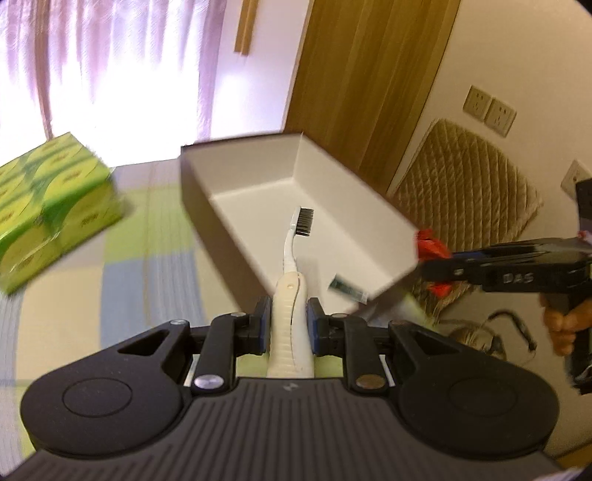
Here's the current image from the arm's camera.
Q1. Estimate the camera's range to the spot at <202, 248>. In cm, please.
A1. Roughly 39.9 cm from the viewpoint.

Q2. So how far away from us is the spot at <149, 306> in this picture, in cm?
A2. Somewhere near 31.1 cm.

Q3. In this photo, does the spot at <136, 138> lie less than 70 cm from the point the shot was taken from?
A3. No.

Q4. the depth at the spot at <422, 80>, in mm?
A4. The spot at <422, 80> sits about 691 mm away.

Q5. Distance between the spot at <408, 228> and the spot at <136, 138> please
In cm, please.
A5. That's roughly 133.8 cm.

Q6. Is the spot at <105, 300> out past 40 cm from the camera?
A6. No.

